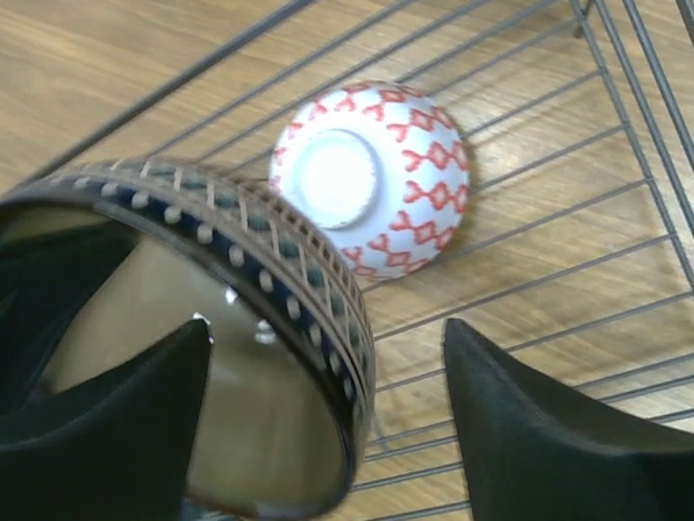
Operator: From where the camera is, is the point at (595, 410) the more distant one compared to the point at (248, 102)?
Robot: No.
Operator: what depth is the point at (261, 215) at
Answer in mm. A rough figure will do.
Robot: Its depth is about 113 millimetres.
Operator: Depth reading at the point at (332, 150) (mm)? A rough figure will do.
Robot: That's 269 millimetres.
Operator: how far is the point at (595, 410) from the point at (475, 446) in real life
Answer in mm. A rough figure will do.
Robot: Roughly 37 millimetres.
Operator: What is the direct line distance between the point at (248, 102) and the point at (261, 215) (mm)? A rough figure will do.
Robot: My estimate is 284 millimetres.
